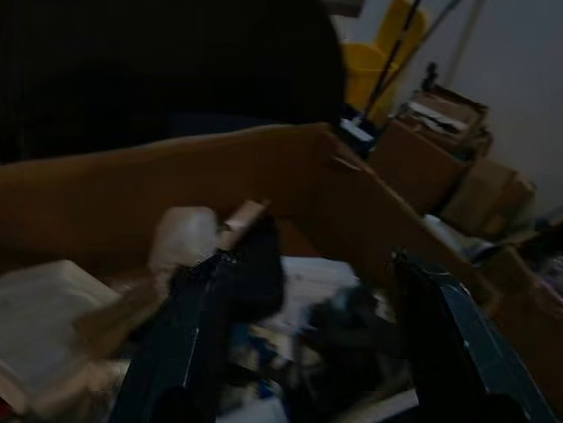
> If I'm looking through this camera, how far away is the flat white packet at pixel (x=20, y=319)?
329 mm
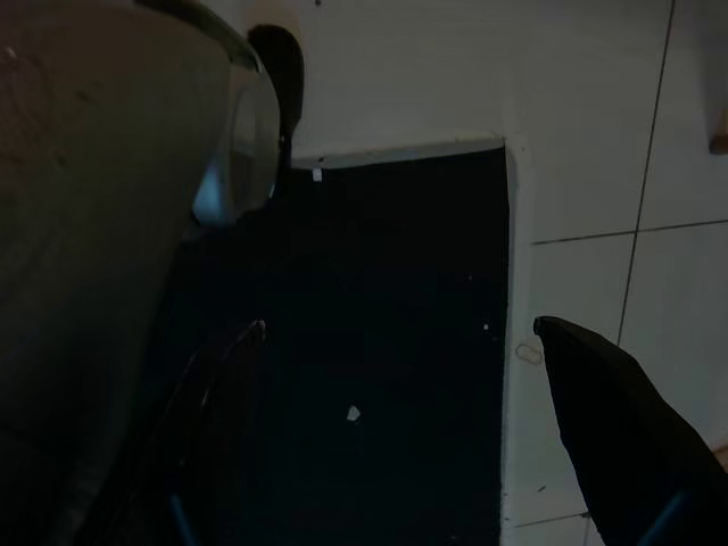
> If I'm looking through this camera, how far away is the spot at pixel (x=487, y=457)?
724 mm
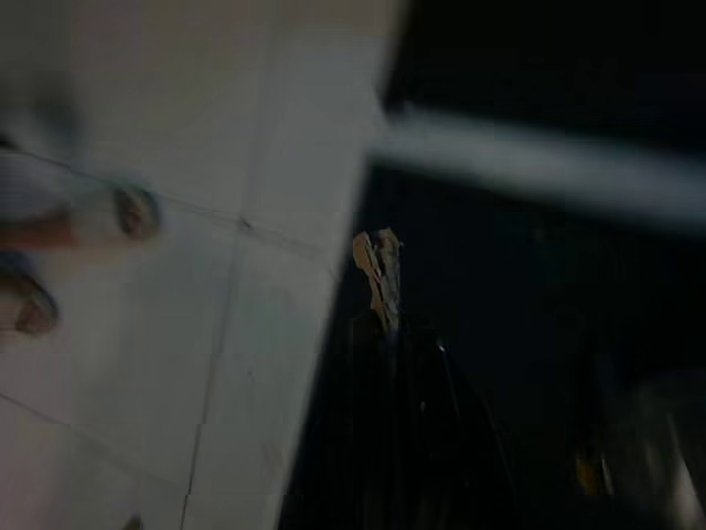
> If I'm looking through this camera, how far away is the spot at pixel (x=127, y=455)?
940 mm
